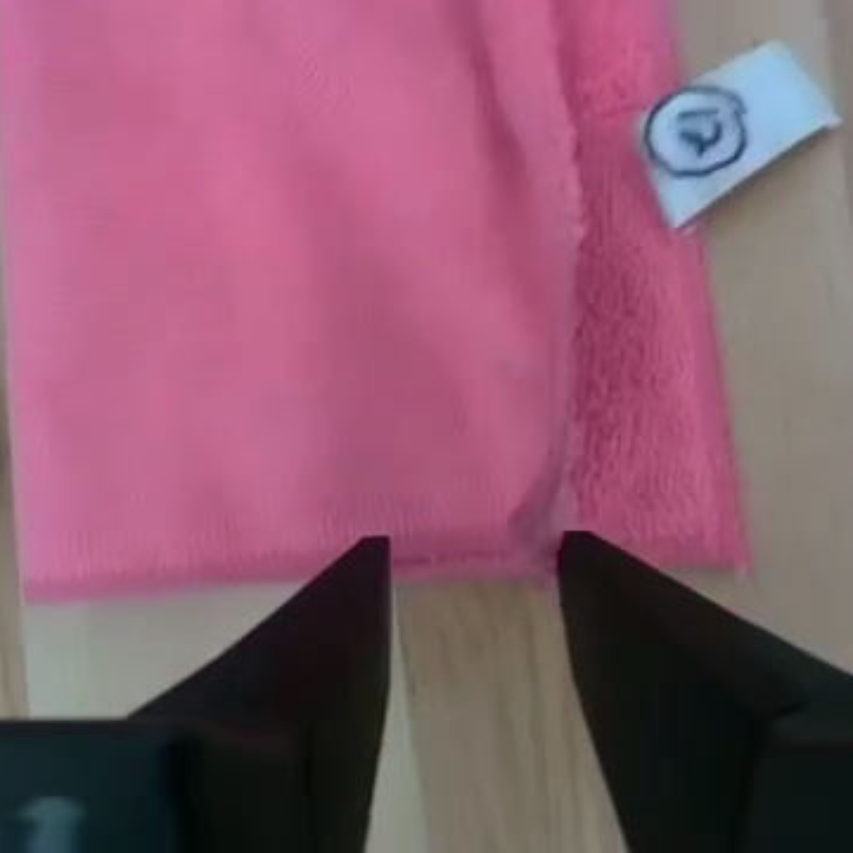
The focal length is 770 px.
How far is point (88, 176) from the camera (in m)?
0.164
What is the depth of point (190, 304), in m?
0.157
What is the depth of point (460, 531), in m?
0.144
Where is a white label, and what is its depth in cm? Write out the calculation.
Pixel: (754, 107)
Edge pixels: (651, 176), (806, 76)
Size in pixels = √((806 − 651)² + (176 − 76)²) = 184 px
Actual size ≈ 3.1 cm
Distance = focal length × actual size ÷ size in pixels = 770 × 3.1 ÷ 184 = 13.0 cm
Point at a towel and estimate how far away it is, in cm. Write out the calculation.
Pixel: (332, 247)
Edge pixels: (6, 301), (697, 262)
Size in pixels = √((697 − 6)² + (301 − 262)²) = 692 px
Actual size ≈ 14.2 cm
Distance = focal length × actual size ÷ size in pixels = 770 × 14.2 ÷ 692 = 15.8 cm
